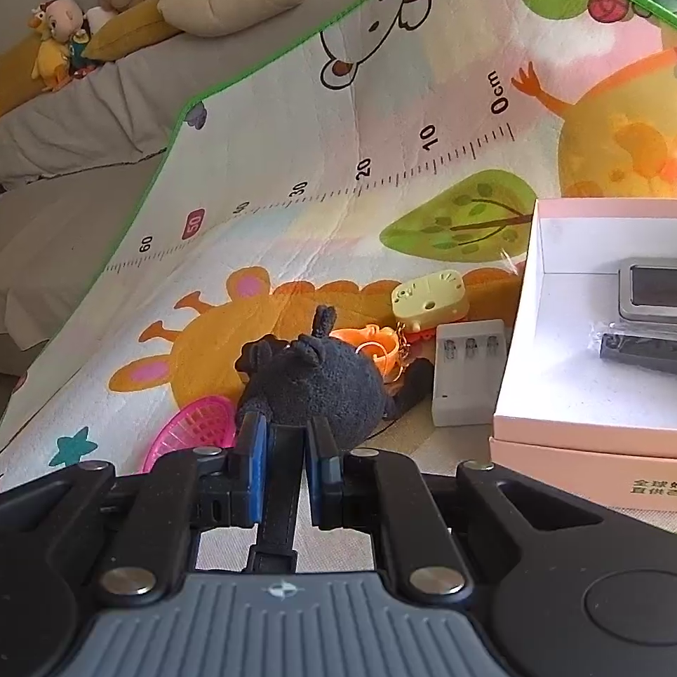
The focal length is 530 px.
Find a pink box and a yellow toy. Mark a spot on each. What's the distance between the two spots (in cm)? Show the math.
Pink box: pixel (661, 447), depth ≈ 18.0 cm
Yellow toy: pixel (430, 296), depth ≈ 36.8 cm
Gap in the image plane ≈ 9.1 cm
Depth gap = 36.8 − 18.0 = 18.8 cm
Total distance = √(gap in the image plane² + depth gap²) = √(9.1² + 18.8²) = 20.9 cm
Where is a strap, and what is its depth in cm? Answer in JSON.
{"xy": [279, 503], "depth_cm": 11.4}
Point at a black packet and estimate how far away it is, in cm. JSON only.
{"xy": [654, 356], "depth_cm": 26.0}
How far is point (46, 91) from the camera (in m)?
1.565
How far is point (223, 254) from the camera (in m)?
0.583
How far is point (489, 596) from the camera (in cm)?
5.2
